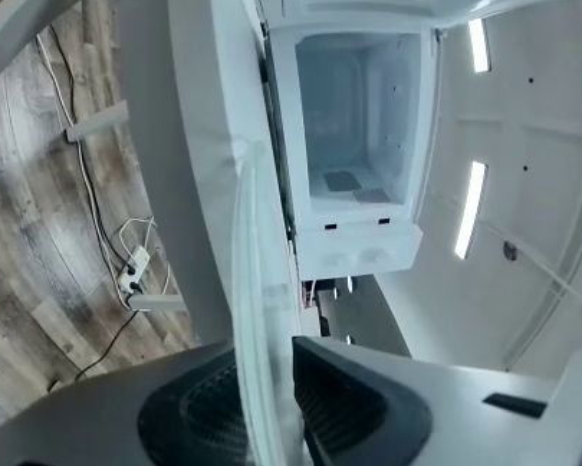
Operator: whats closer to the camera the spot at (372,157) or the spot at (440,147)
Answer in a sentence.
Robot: Looking at the spot at (372,157) and the spot at (440,147), what sits nearer the lens is the spot at (372,157).
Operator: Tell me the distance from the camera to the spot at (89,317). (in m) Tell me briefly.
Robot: The depth of the spot at (89,317) is 0.585 metres.
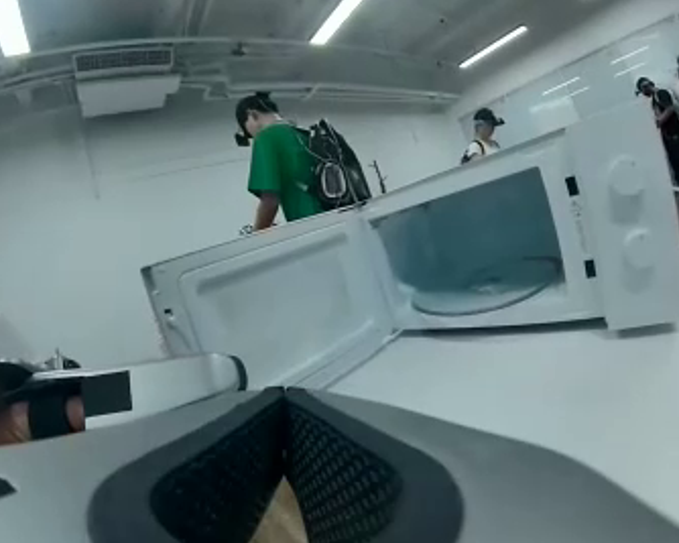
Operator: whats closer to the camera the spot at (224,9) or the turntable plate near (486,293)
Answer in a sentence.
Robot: Looking at the spot at (224,9) and the turntable plate near (486,293), what sits nearer the lens is the turntable plate near (486,293).
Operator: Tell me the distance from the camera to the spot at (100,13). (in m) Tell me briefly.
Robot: The depth of the spot at (100,13) is 1.521 metres.
